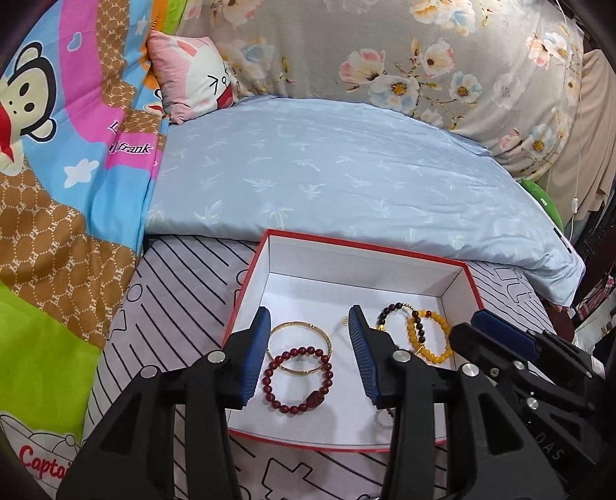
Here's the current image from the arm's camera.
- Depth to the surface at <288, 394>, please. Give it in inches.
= 6.9
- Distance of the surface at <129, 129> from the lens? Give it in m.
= 0.344
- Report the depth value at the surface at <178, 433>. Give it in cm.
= 12.8
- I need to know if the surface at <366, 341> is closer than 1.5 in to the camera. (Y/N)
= N
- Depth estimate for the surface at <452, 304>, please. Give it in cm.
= 24.1
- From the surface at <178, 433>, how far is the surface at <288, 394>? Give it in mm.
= 104
